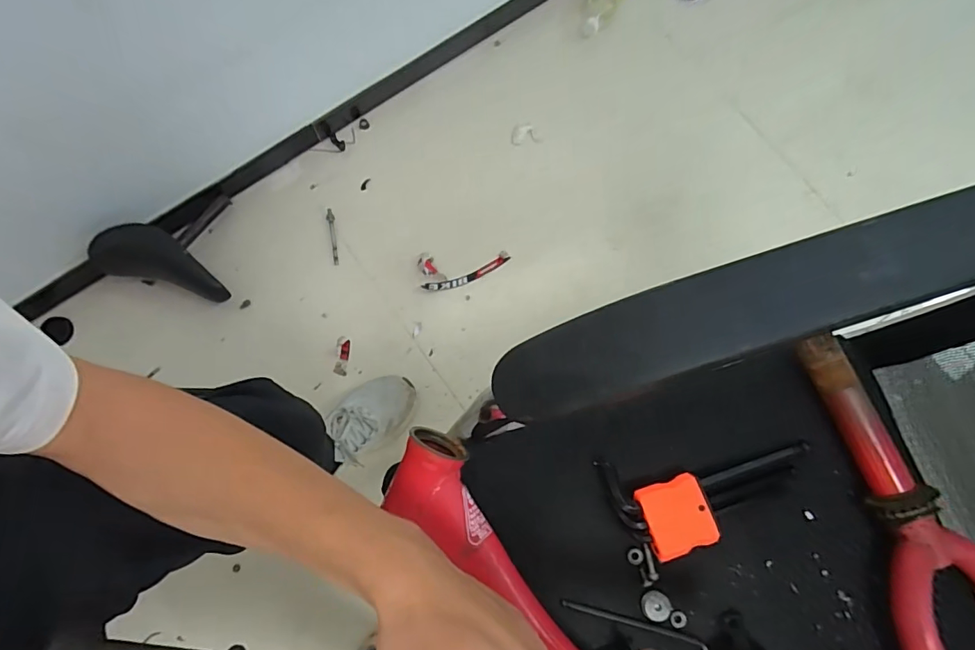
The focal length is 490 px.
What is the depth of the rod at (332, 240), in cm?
93.9
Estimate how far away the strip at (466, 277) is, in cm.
91.9
